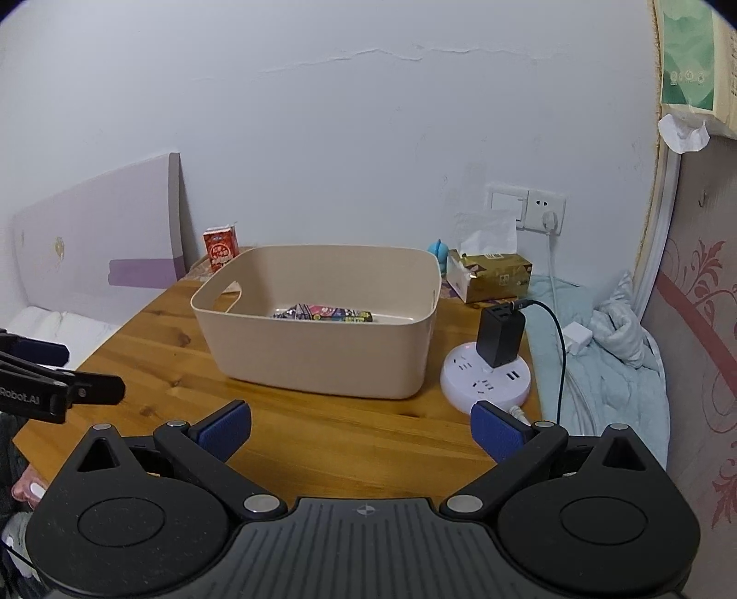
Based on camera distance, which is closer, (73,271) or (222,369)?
(222,369)

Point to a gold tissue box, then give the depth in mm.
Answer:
[490,274], 550 mm

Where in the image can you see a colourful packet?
(323, 314)

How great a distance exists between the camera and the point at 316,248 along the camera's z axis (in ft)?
1.68

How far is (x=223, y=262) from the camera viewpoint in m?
0.61

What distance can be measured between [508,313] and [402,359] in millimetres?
135

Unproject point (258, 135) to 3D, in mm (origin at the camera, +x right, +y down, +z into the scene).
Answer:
(-247, -444, 697)

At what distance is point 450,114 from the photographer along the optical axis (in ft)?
1.91

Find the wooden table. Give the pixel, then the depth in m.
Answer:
(323, 443), 0.353 m

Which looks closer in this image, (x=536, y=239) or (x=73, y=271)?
(x=536, y=239)

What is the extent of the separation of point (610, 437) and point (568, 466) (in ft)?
0.05

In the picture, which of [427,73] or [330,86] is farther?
[330,86]

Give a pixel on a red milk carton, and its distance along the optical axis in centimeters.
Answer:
(220, 247), 59.7 centimeters

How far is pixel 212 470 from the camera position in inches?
2.64

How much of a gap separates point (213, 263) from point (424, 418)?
48.4 cm

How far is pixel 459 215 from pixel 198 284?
55.9cm

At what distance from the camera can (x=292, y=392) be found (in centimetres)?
41.8

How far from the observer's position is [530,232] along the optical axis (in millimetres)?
667

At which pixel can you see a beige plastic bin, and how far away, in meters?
[323,364], 0.367 meters

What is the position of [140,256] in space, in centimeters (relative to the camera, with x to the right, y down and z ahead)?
(-66.8, -20.1, 86.3)

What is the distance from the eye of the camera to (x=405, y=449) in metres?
0.34

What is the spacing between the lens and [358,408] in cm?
39.3

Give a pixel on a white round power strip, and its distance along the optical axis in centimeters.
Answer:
[486, 379], 38.0 centimeters
